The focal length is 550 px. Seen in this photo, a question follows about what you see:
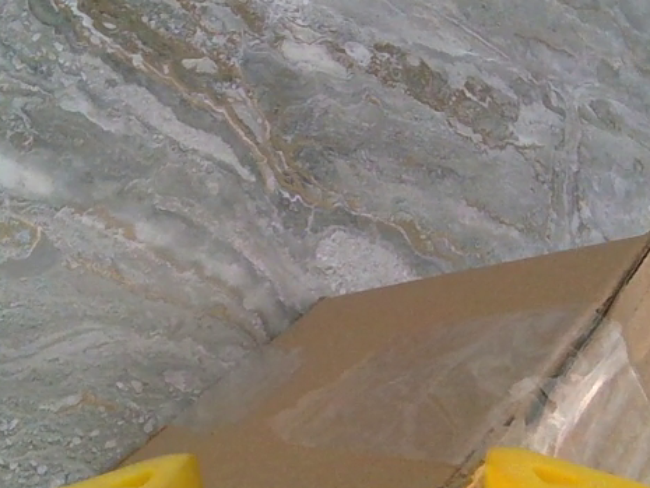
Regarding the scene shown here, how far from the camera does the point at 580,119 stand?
0.407m

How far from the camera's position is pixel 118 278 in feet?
0.732

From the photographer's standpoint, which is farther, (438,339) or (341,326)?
(341,326)

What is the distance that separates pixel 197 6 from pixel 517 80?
22.2 centimetres

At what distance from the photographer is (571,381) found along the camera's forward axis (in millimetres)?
102

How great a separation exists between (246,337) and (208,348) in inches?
0.72

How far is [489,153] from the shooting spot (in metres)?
0.350

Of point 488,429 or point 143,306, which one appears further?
point 143,306

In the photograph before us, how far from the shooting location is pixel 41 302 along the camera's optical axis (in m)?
0.207

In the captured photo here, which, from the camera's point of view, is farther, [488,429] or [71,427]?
[71,427]

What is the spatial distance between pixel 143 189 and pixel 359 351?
12.5 cm

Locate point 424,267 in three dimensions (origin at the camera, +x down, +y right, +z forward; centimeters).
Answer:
(1.4, 5.5, 30.6)

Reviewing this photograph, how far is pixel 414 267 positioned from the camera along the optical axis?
30.2 centimetres

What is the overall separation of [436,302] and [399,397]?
4.7 cm

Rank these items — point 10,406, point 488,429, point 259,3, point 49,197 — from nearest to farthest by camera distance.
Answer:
point 488,429 → point 10,406 → point 49,197 → point 259,3

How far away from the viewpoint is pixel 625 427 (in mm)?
108

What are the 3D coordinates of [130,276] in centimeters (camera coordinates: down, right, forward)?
(1.3, -8.0, 22.6)

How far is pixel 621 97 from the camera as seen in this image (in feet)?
1.446

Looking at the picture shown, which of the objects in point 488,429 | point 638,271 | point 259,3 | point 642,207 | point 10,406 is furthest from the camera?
point 642,207

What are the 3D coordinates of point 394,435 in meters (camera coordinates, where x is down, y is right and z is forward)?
(0.040, 0.015, 0.112)

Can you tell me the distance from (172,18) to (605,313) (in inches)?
8.91

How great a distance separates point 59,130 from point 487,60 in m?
0.266

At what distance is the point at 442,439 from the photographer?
0.101 m
